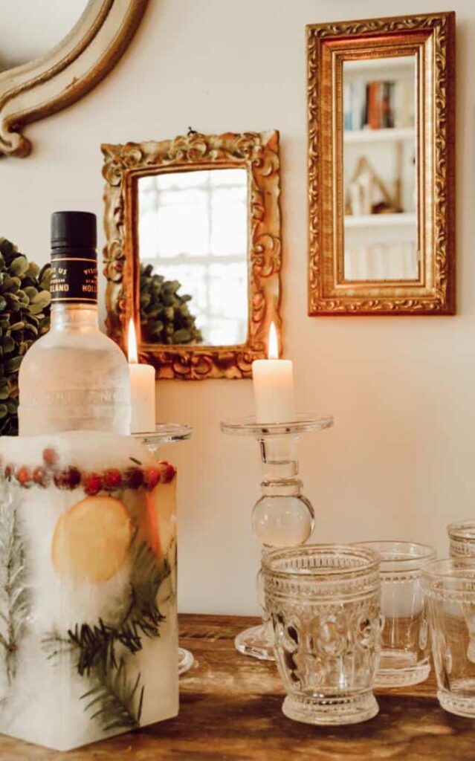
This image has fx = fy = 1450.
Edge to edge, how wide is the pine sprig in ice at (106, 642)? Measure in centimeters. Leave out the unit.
5.7
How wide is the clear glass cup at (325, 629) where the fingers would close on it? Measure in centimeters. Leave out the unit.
7.0
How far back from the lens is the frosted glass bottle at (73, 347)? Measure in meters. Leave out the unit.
0.985
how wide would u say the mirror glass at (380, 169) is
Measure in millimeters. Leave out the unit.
59
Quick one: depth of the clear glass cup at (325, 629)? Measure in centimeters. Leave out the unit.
96.4
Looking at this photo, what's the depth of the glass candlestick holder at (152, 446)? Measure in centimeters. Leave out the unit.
111.0
